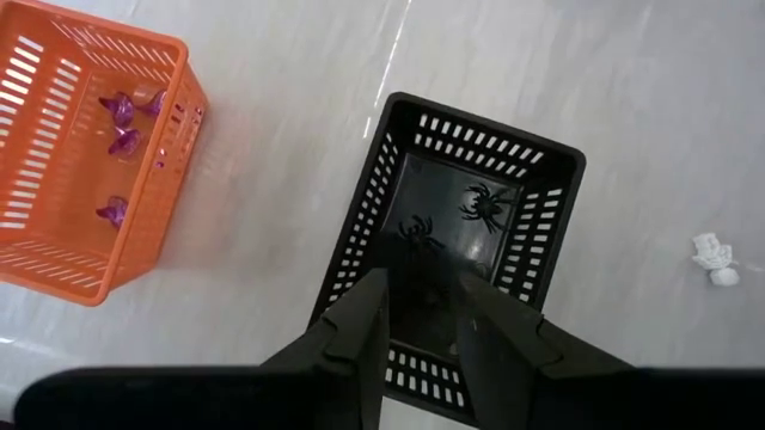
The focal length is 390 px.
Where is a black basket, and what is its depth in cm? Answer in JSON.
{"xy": [469, 185], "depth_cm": 25.7}
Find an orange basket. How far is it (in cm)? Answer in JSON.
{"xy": [78, 57], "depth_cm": 25.6}
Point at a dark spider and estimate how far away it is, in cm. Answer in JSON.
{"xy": [484, 209], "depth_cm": 25.5}
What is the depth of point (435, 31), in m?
0.269
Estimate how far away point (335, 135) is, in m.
0.265
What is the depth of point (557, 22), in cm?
26.7
